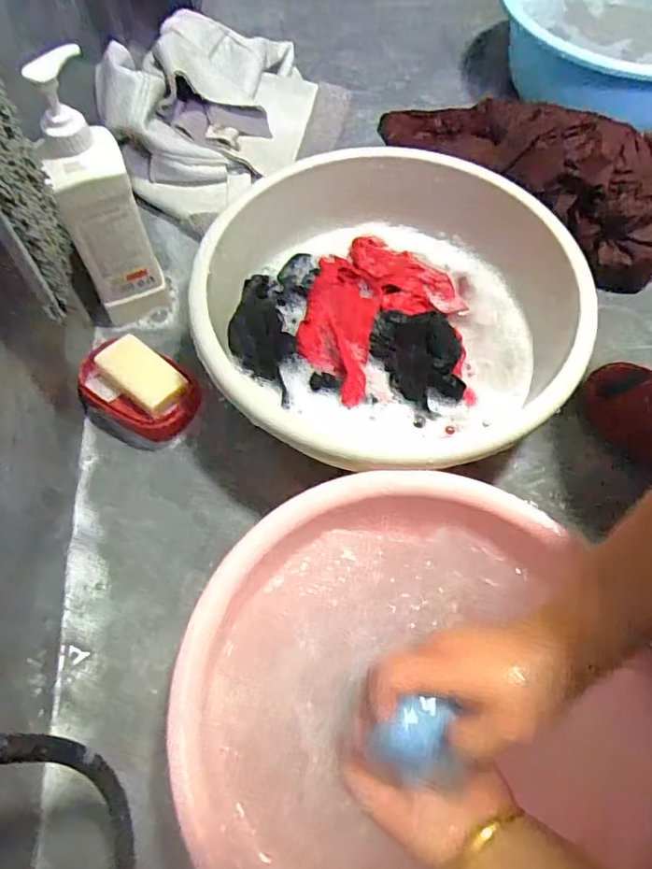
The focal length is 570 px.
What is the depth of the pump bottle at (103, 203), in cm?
59.0
